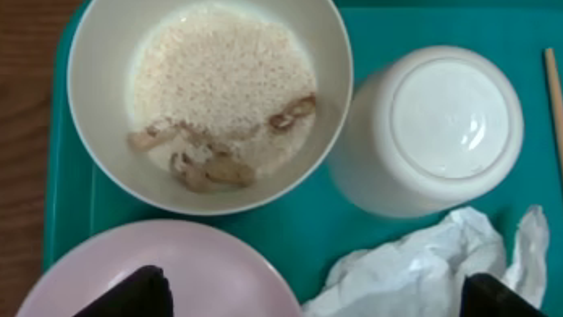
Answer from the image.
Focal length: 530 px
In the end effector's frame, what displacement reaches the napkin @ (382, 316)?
Right 0.031 m, down 0.121 m and forward 0.105 m.

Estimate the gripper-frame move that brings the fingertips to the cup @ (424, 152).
Right 0.038 m, down 0.023 m and forward 0.088 m.

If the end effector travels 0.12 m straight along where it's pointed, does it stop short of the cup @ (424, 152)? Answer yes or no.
No.

